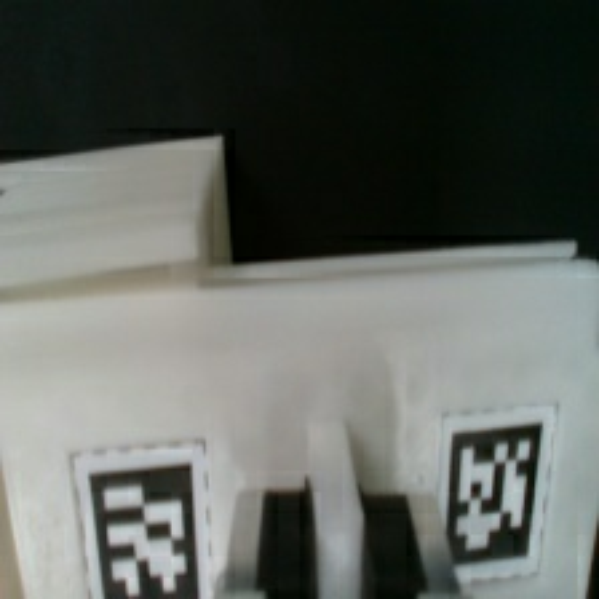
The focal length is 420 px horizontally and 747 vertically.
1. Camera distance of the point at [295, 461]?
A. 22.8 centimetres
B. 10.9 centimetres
B. 10.9 centimetres
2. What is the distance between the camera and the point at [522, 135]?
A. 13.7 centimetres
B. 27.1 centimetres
A. 13.7 centimetres
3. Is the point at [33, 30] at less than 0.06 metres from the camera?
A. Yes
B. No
B. No
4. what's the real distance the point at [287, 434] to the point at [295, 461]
0.5 centimetres
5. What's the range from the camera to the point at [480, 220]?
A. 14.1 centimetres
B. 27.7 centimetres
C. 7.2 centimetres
A. 14.1 centimetres
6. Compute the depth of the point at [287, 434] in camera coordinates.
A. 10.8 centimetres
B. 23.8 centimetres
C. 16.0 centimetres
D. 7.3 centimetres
A. 10.8 centimetres
